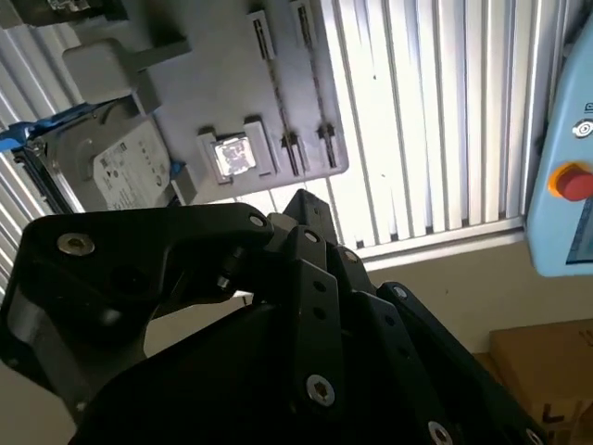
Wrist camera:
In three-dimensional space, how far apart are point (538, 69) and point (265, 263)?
34.6 centimeters
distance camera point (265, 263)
11.0 centimeters
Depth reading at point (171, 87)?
33.0 centimeters
